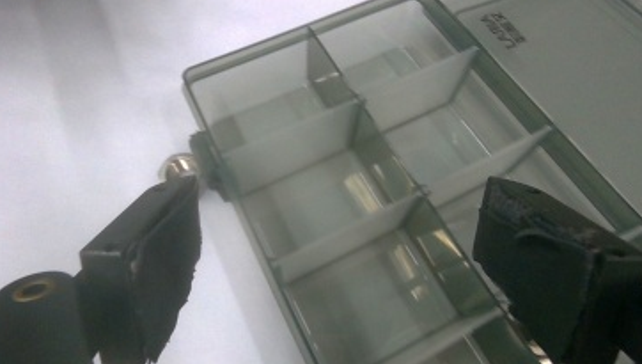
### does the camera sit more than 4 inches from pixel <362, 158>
yes

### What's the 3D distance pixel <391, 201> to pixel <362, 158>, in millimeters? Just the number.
25

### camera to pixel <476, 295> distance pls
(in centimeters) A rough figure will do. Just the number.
14

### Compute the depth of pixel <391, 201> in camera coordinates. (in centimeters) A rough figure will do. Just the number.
19

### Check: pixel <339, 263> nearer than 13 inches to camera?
yes

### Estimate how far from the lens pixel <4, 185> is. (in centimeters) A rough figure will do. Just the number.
19

